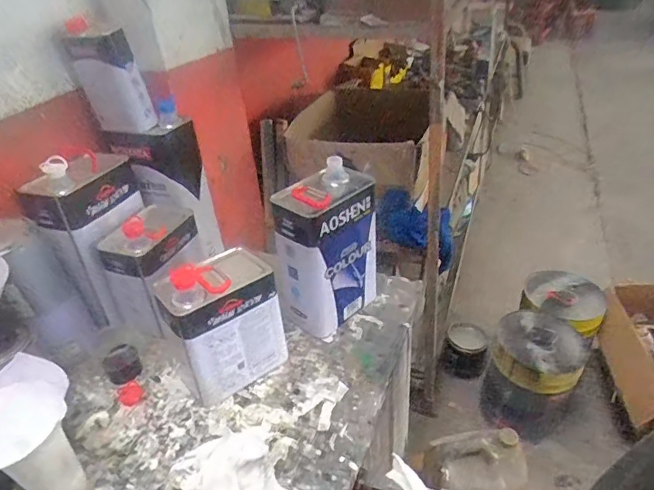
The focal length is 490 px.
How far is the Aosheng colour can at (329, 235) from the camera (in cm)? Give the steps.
Edge pixels: (327, 158), (333, 334)
Physical size ≈ 31.5 cm
Size in the image = √((333 - 327)² + (334 - 158)²) = 176 px
Distance = focal length × physical size / size in the image = 490 × 31.5 / 176 = 87.7 cm
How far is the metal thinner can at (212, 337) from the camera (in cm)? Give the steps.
Edge pixels: (185, 264), (234, 392)
Physical size ≈ 22.1 cm
Size in the image = √((234 - 185)² + (392 - 264)²) = 137 px
Distance = focal length × physical size / size in the image = 490 × 22.1 / 137 = 79.0 cm
